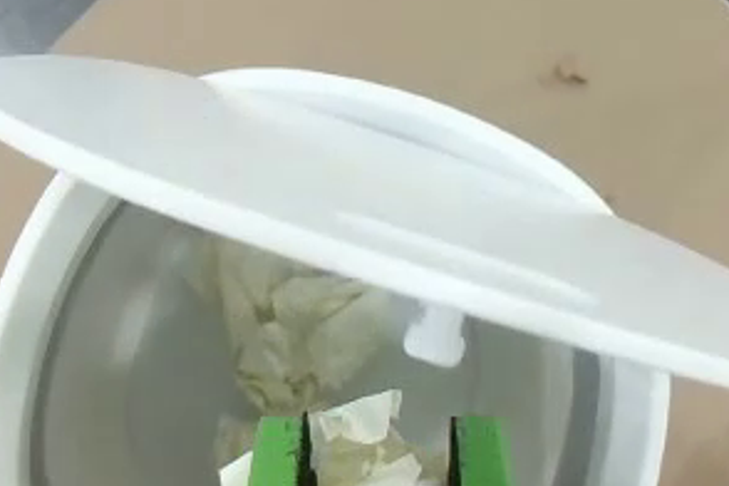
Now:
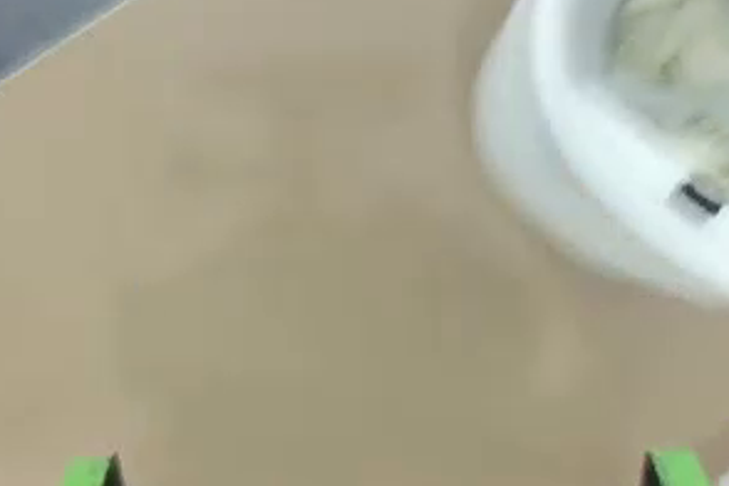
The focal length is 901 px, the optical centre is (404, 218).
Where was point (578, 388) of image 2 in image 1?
out of view
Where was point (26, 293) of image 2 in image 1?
out of view
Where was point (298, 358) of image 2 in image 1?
out of view
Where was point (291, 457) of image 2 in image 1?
out of view
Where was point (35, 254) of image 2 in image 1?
out of view
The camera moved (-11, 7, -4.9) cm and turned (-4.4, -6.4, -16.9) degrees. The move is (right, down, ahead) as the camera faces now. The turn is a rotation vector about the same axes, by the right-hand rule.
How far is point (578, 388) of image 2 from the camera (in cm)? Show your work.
Same point in image 1: out of view, so can't triangulate
Depth by eye ~ 34.9 cm
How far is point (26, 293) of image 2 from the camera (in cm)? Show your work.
Same point in image 1: out of view, so can't triangulate
Depth by eye ~ 34.1 cm
